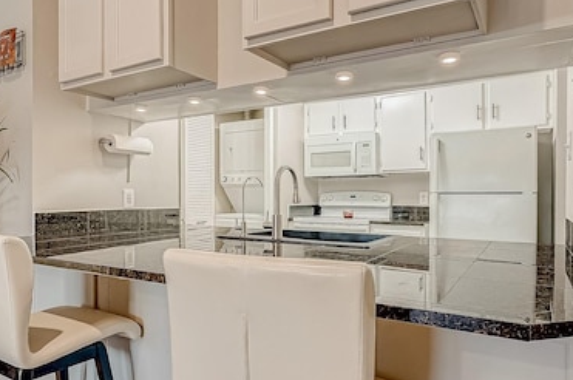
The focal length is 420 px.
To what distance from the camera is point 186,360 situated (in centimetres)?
94

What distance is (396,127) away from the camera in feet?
12.5

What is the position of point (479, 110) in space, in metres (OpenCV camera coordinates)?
(1.54, -0.63, 3.38)

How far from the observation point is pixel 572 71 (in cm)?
182

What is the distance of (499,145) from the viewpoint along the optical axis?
3.15 metres

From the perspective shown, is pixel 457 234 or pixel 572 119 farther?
pixel 457 234

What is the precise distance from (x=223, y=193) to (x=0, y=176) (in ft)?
4.84

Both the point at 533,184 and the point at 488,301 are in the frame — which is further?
the point at 533,184

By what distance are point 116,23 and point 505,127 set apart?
2797 millimetres

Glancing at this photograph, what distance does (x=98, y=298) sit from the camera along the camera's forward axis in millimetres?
2005

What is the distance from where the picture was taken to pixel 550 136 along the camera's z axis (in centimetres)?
327

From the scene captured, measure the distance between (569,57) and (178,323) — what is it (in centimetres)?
159

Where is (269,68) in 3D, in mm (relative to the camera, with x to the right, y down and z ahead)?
(-76, -537, 1887)

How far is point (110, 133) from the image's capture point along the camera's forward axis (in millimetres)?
2631

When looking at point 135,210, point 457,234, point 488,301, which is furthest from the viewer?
point 457,234

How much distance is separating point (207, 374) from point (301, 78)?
1318 millimetres

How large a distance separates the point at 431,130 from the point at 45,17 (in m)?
2.90

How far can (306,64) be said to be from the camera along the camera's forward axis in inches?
70.3

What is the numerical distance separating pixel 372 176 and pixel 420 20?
294 centimetres

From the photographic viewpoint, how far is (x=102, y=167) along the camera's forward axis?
2.59 meters

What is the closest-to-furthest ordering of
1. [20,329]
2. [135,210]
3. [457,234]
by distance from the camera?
[20,329], [135,210], [457,234]

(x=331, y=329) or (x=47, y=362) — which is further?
(x=47, y=362)

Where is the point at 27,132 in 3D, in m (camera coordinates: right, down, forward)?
(-1.40, -0.31, 2.29)
